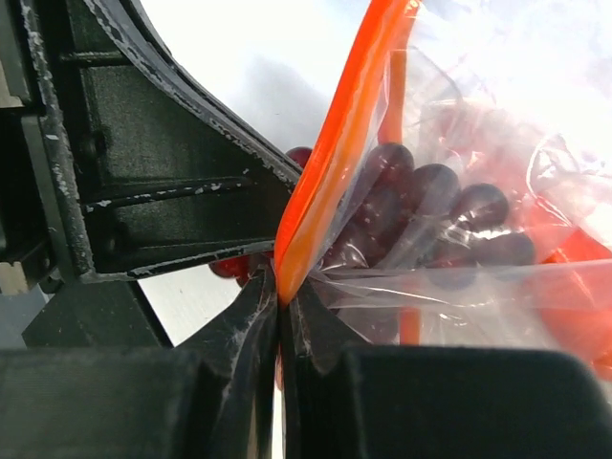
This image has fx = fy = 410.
Depth estimate for the spot at (308, 58), please. 268 mm.
Depth estimate for the spot at (360, 283), please. 165 mm.
Depth estimate for the spot at (212, 150), please. 124 mm.
Depth estimate for the spot at (176, 342), please. 294 mm.
